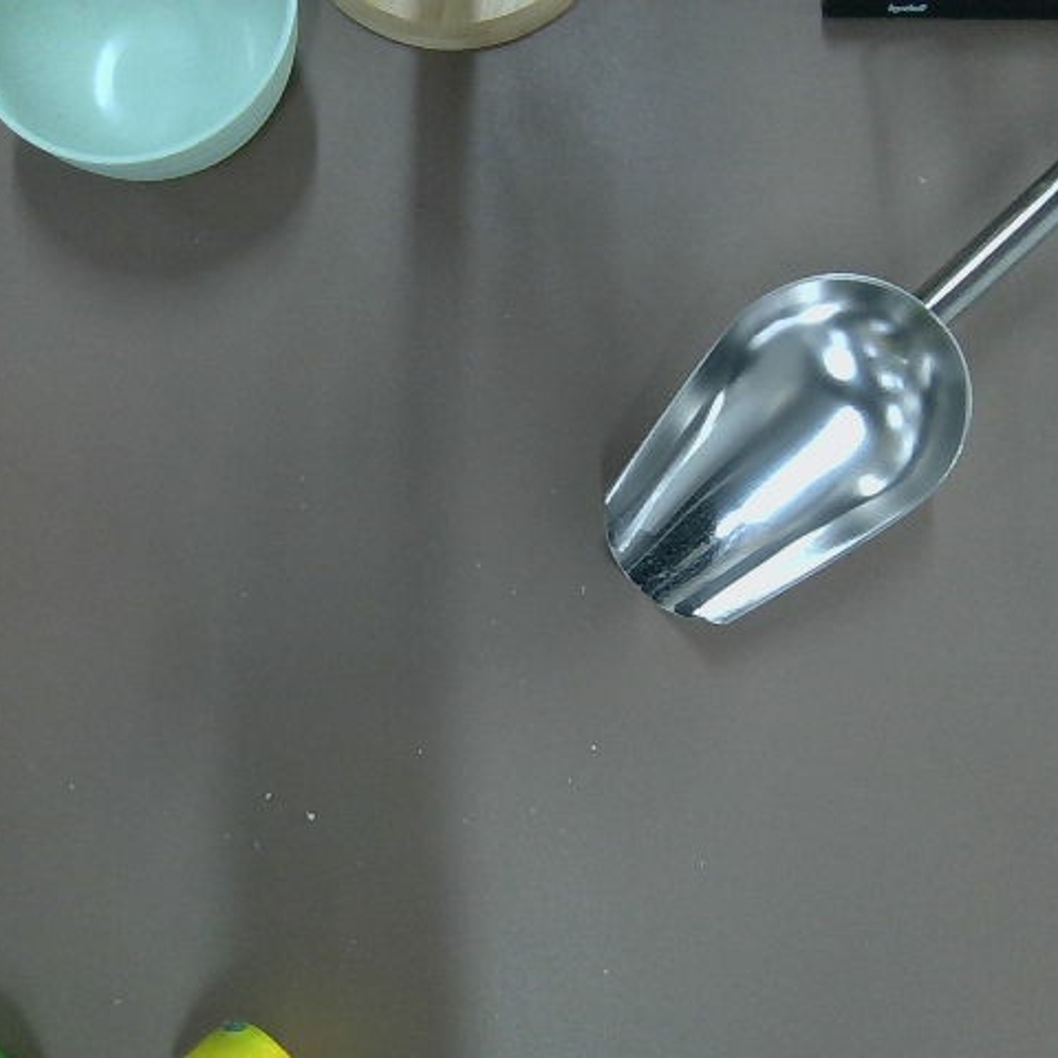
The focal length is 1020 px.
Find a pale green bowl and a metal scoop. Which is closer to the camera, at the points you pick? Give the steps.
Pale green bowl: pixel (135, 89), depth ≈ 44.2 cm
Metal scoop: pixel (821, 419), depth ≈ 39.9 cm
Depths: 39.9 < 44.2
Closer: metal scoop
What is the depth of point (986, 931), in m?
0.39
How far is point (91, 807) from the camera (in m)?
0.42
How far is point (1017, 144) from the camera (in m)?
0.43
